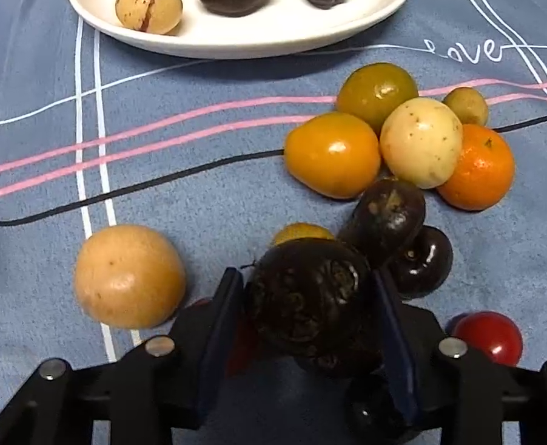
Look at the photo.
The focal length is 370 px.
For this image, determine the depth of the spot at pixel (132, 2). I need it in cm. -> 16.9 centimetres.
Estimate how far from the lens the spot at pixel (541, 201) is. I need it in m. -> 0.175 metres.
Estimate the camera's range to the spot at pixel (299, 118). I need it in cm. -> 19.0 centimetres.
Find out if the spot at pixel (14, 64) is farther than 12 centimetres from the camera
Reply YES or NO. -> YES.
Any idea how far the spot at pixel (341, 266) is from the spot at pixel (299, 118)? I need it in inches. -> 4.0 inches.
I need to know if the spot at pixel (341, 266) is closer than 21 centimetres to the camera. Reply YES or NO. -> YES.
